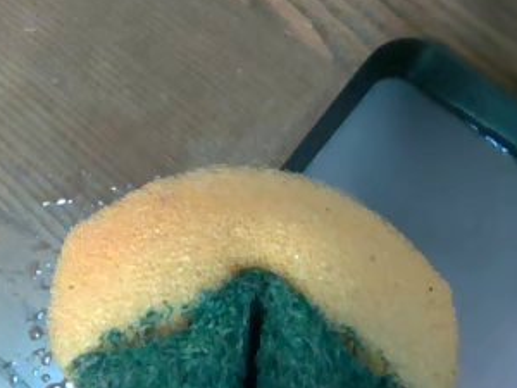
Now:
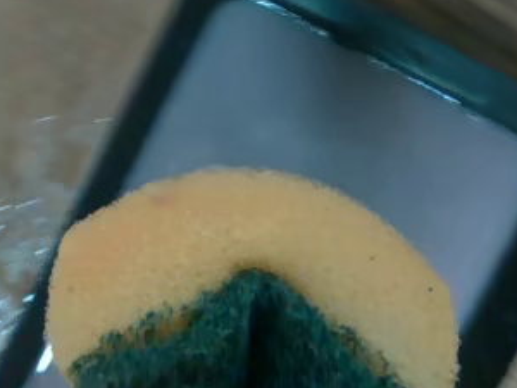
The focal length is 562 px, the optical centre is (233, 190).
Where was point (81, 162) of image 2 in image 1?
hidden
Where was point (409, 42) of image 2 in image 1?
out of view
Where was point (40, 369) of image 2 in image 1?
hidden
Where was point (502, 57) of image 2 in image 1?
out of view
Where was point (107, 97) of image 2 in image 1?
[271, 135]
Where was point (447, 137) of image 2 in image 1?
out of view
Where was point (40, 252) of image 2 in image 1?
hidden
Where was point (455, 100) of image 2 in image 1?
out of view
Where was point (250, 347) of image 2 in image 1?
on the gripper
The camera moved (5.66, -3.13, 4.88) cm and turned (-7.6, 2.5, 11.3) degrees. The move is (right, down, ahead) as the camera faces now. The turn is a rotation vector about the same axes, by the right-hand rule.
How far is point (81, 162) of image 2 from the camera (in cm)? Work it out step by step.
In image 1: hidden, so can't triangulate
Depth: about 26.7 cm
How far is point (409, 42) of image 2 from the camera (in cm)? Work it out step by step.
In image 1: out of view, so can't triangulate
Depth: about 23.0 cm
